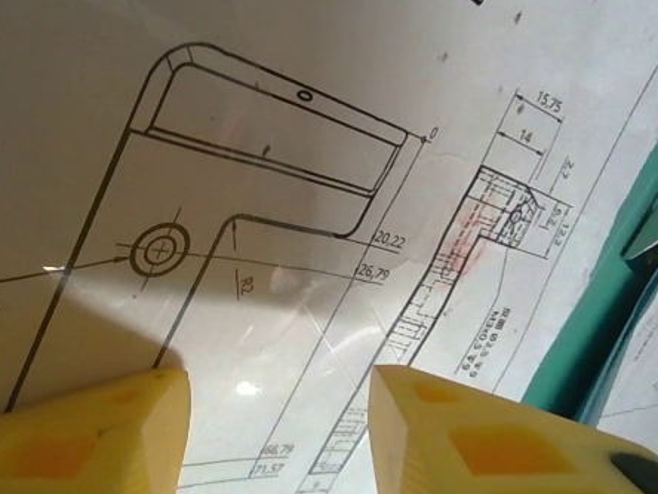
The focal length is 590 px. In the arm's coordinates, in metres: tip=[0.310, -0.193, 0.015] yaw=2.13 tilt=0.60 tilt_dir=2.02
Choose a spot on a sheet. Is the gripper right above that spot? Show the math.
Sheet: at (274, 107)
Going straight down, the gripper lands at: (258, 375)
Gap right in the picture ≈ 0.003 m
Gap up in the picture ≈ 0.046 m
Picture right, in the arm's axes = (cos(yaw), sin(yaw)) = (cos(2.13), sin(2.13)) = (-0.531, 0.848)
Picture up, in the arm's axes = (-sin(yaw), cos(yaw)) = (-0.848, -0.531)
Move = gap right × picture right + gap up × picture up = 0.003 × (-0.531, 0.848) + 0.046 × (-0.848, -0.531) = (-0.041, -0.022) m
New position = tip + move = (0.310, -0.193) + (-0.041, -0.022) = (0.269, -0.215) m
Distance to move = √((-0.041)² + (-0.022)²) = 0.047 m
Lined up (within 0.02 m)? 0.047 ≥ 0.02, so no
